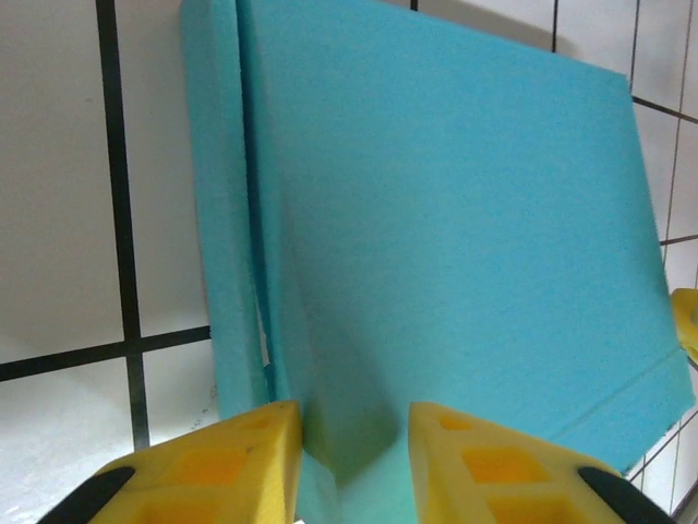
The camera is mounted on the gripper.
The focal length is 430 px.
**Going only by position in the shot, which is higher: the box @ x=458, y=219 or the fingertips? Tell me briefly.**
The box @ x=458, y=219 is higher in the shot.

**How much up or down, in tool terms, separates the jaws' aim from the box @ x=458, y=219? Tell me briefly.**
Shift 0.028 m up to line up.

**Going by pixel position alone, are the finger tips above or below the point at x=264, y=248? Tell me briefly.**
The finger tips appear below the point at x=264, y=248 in the image.

